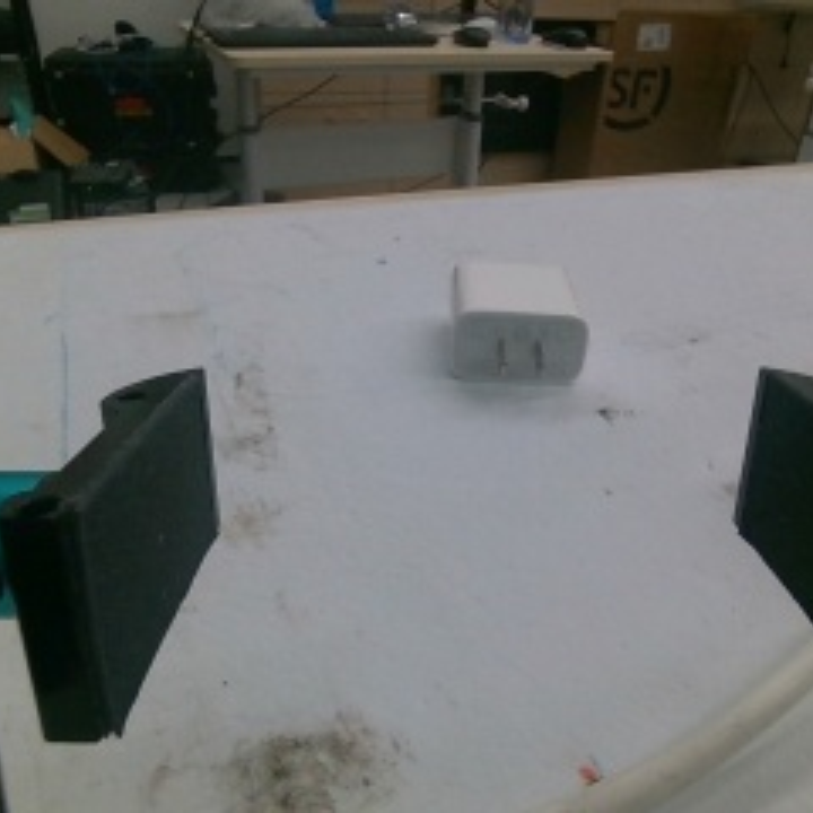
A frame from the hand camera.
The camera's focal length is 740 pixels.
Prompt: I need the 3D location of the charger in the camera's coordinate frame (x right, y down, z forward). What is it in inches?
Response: 1.5, -1.0, 9.8

